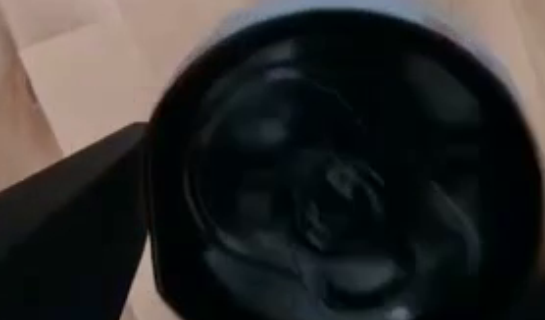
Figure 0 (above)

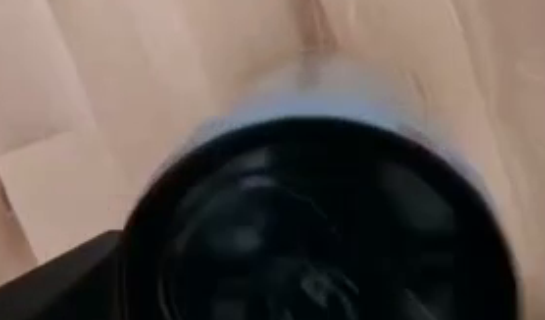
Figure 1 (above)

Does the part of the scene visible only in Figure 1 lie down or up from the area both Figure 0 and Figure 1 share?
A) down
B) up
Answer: B) up
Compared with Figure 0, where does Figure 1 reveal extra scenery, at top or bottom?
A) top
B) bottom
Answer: A) top
